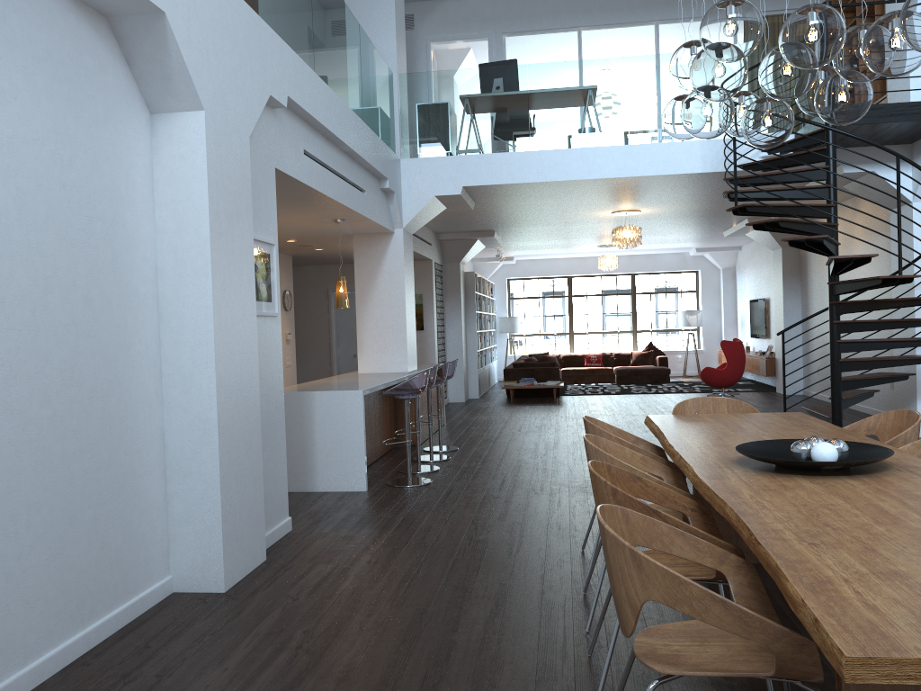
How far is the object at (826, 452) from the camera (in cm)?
315.3
